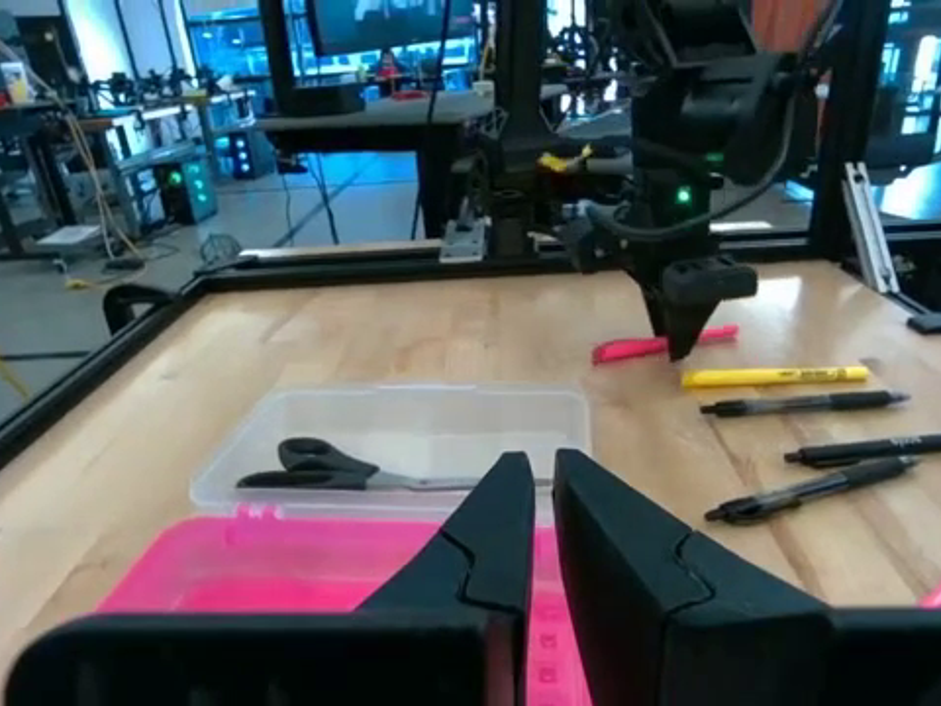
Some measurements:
<question>Is there more horizontal room between the pink tray at (226, 565) and the left edge of the photo than between it and the right edge?</question>
<answer>no</answer>
<question>Shifting the gripper to the camera's left: is that moving closer to the pink pen at (622, 350)?</question>
<answer>no</answer>
<question>Which way should the pink pen at (622, 350) slide to get closer to the centre of the photo, left or right?</question>
<answer>left</answer>
